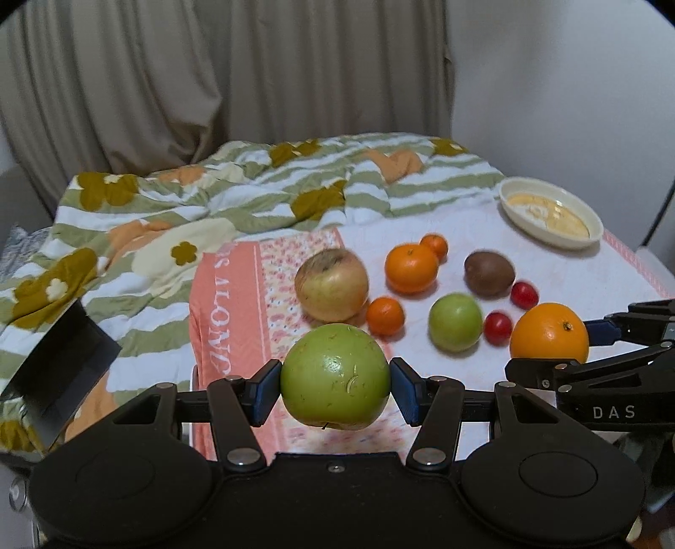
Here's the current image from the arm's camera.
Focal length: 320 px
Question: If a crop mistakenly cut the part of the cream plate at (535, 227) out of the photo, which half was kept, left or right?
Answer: Left.

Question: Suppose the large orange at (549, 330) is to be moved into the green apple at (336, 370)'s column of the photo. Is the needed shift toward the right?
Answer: No.

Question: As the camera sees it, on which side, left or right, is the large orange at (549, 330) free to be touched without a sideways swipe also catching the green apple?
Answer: Right.

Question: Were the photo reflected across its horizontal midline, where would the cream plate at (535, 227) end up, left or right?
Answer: Right.

